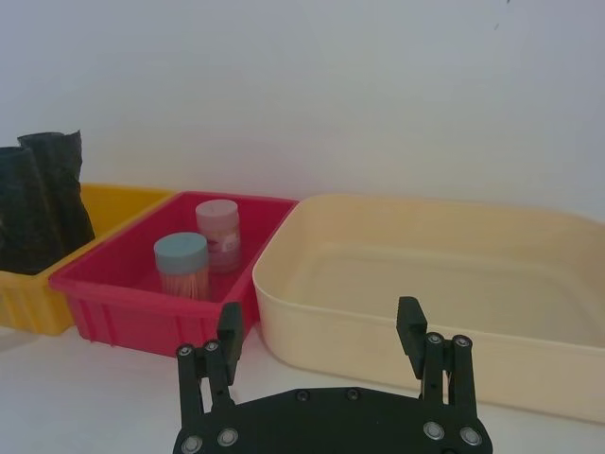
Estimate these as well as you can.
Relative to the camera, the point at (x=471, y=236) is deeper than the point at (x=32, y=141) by 4 inches.
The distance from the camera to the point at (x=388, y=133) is 19 inches.
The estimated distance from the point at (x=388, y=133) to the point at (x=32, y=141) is 16 inches.
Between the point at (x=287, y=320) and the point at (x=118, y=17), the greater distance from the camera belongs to the point at (x=118, y=17).
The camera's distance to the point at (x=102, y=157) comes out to 25 inches.
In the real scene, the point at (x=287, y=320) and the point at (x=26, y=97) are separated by 25 inches, point to point.
